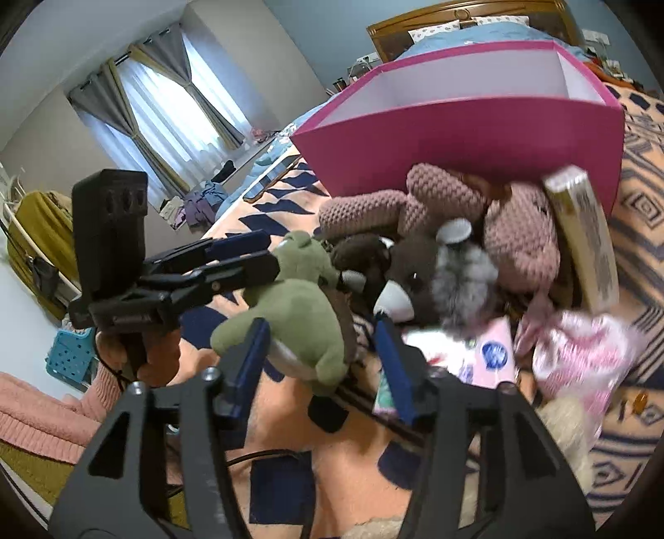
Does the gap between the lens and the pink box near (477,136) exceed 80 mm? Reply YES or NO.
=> YES
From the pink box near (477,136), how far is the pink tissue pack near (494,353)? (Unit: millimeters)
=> 129 mm
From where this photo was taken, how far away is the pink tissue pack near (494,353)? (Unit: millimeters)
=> 100 mm
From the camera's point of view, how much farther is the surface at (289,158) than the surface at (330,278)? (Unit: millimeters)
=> 364 mm
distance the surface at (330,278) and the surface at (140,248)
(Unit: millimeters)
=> 159 mm
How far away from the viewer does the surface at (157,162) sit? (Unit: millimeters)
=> 1885 mm
